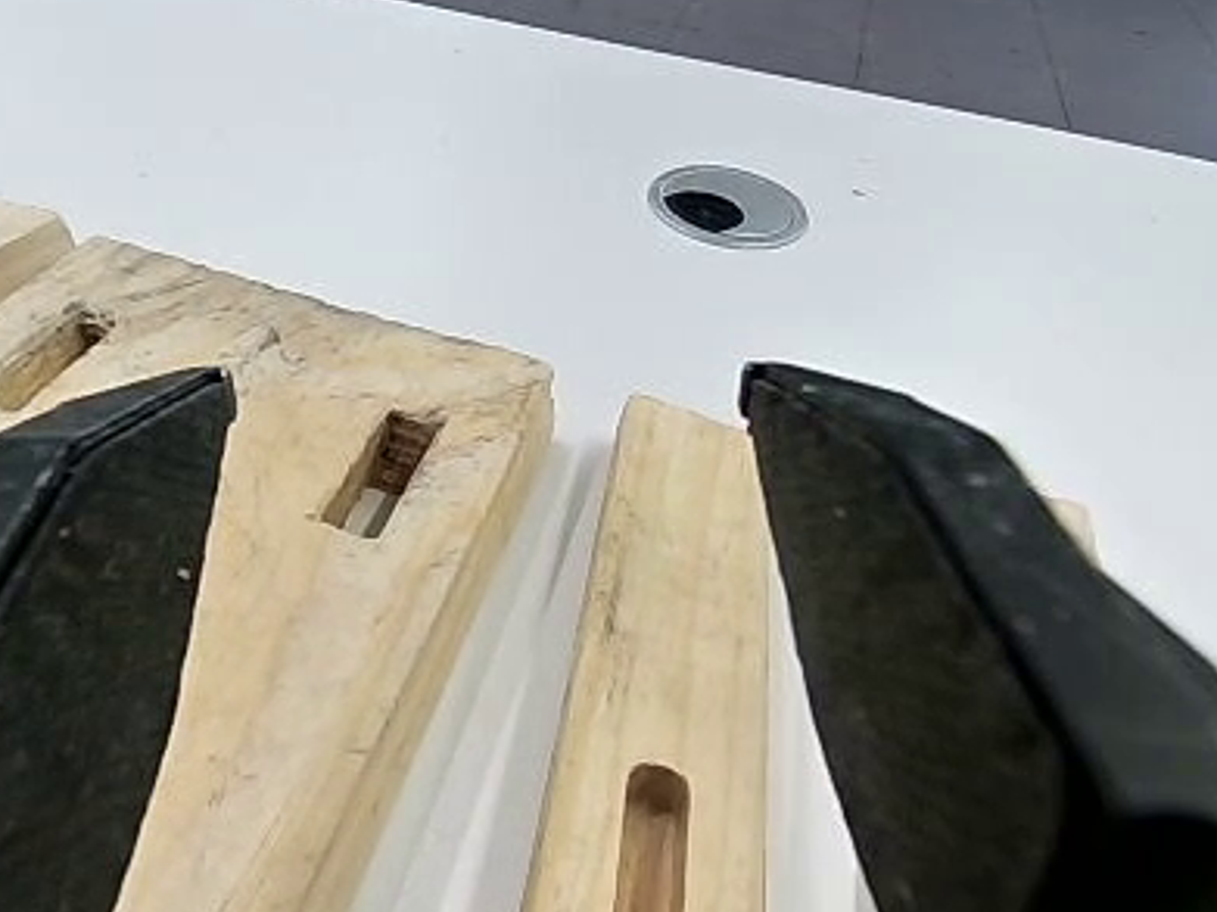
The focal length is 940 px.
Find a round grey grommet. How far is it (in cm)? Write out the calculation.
Position in the image: (723, 206)
Endpoints: (649, 191), (807, 222)
Size in the image = sqrt((807 - 649)**2 + (222 - 191)**2) = 161 px
True size ~ 5.9 cm
Depth = focal length * true size / size in the image = 940 * 5.9 / 161 = 34.4 cm
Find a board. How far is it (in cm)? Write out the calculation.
Position in the image: (645, 891)
Endpoints: (567, 708), (765, 746)
Size in the image = sqrt((765 - 567)**2 + (746 - 708)**2) = 202 px
True size ~ 3.5 cm
Depth = focal length * true size / size in the image = 940 * 3.5 / 202 = 16.3 cm
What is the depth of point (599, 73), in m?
0.439
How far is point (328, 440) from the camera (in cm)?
20.9
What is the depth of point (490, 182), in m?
0.358
